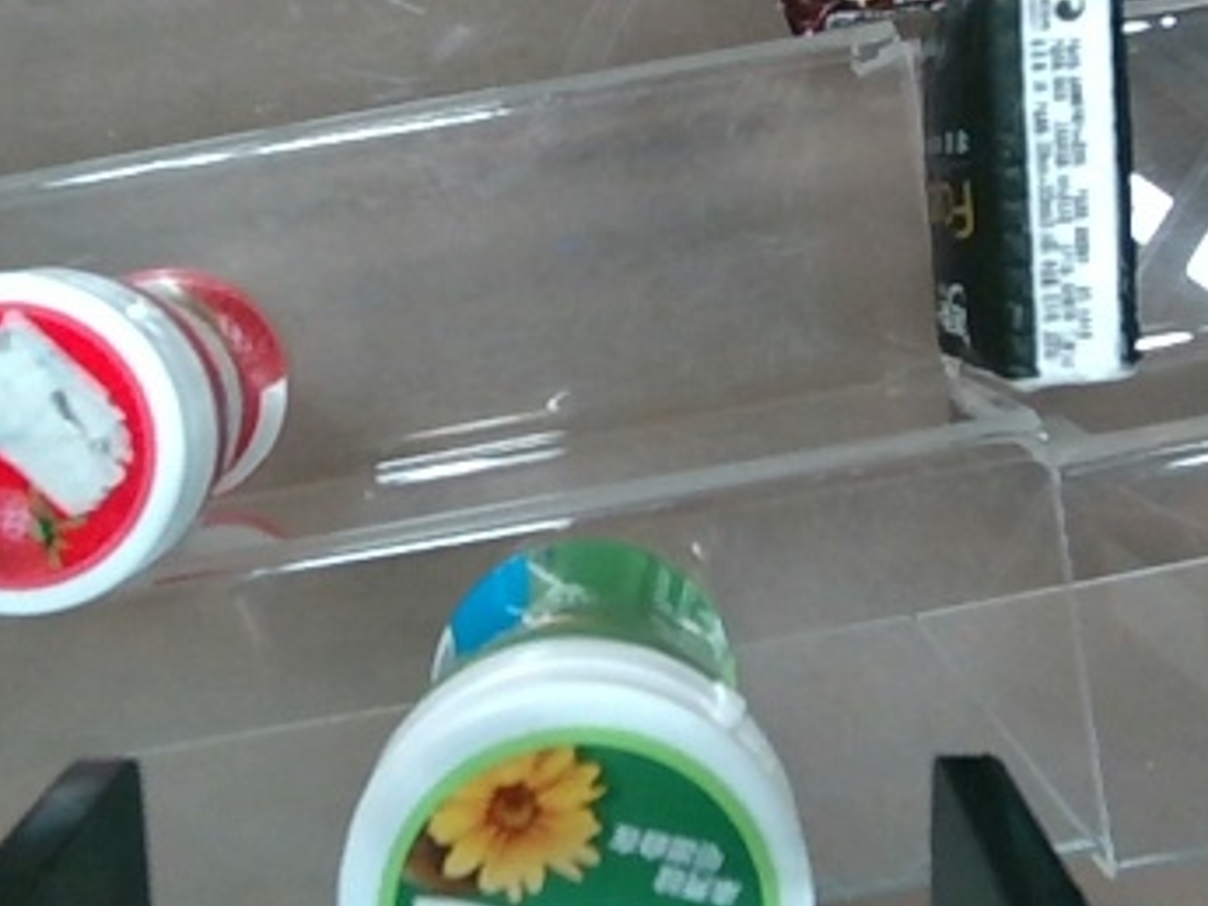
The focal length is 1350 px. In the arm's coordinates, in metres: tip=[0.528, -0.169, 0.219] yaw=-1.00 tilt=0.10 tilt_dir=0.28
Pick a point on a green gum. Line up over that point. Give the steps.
Green gum: at (575, 883)
Where the gripper would land: (544, 772)
Offset right in the picture ≈ 0.004 m
Offset up in the picture ≈ -0.011 m
Picture right, in the arm's axes = (cos(yaw), sin(yaw)) = (cos(-1.00), sin(-1.00)) = (0.540, -0.841)
Picture up, in the arm's axes = (-sin(yaw), cos(yaw)) = (0.841, 0.540)
Move = offset right × picture right + offset up × picture up = 0.004 × (0.540, -0.841) + (-0.011) × (0.841, 0.540) = (-0.007, -0.009) m
New position = tip + move = (0.528, -0.169) + (-0.007, -0.009) = (0.521, -0.178) m
Length of the move = √((-0.007)² + (-0.009)²) = 0.011 m
Lined up already (within 0.02 m)? 0.011 < 0.02, so yes
